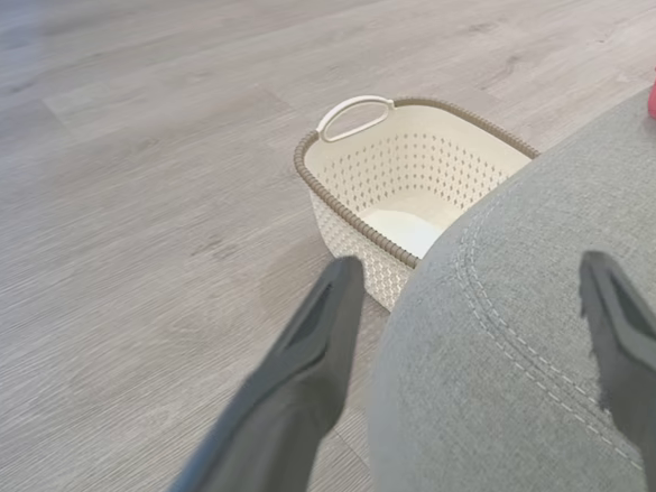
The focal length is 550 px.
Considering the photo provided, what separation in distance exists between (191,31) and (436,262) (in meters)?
1.17

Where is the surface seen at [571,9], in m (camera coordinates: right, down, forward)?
(0.623, -0.624, 1.309)

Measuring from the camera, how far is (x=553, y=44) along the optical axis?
3.807 feet

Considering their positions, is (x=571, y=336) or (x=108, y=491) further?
(x=108, y=491)

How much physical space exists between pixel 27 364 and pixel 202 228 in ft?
0.83

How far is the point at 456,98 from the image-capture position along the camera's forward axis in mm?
1014

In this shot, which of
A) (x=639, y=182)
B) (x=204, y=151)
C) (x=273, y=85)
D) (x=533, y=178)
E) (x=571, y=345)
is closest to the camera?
(x=571, y=345)

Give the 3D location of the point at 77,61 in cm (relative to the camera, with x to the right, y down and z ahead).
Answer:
(-48.1, -36.6, 120.3)

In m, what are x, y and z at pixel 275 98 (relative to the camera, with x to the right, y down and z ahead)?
(-0.093, -0.274, 1.057)

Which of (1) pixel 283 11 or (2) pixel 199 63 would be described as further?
(1) pixel 283 11

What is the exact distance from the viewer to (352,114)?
72.2 cm

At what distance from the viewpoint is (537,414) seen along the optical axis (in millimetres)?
205

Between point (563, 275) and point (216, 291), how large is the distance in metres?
0.55

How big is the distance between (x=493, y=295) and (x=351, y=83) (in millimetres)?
909

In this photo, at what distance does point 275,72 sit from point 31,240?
0.53 m

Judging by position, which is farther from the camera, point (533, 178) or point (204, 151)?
point (204, 151)

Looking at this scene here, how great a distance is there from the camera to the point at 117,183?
89.9 cm

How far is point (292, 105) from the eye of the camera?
1029mm

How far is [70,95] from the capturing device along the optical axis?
3.600 ft

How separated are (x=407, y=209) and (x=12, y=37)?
3.260 feet

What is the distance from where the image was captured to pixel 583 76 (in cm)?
105.4

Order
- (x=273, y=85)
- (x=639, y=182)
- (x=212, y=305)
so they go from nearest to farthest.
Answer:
(x=639, y=182)
(x=212, y=305)
(x=273, y=85)

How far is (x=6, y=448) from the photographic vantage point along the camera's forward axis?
608mm
